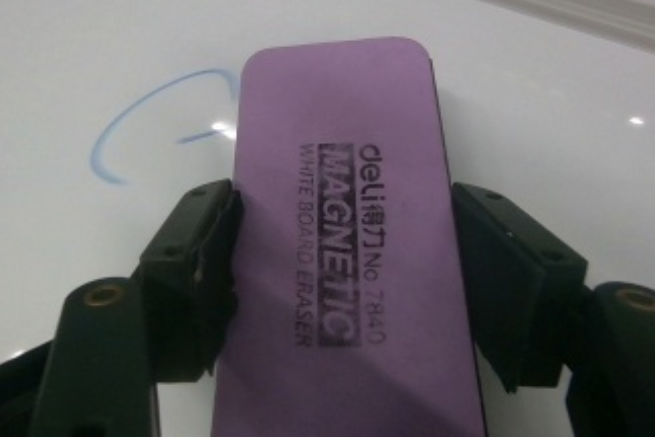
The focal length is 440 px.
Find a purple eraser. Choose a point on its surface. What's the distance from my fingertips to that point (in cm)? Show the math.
Where the fingertips would meet: at (331, 219), depth ≈ 11.2 cm
Purple eraser: at (348, 361), depth ≈ 7.6 cm
Ahead = object depth - fingertip depth = 7.6 - 11.2 = -3.6 cm
Right of the fingertips ≈ 0.0 cm
Down from the fingertips ≈ 2.2 cm
Straight-line distance = sqrt(ahead^2 + right^2 + down^2) = sqrt((-3.6)^2 + 0.0^2 + 2.2^2) = 4.2 cm
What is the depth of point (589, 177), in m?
0.123
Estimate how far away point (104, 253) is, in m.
0.132
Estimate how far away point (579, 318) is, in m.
0.065
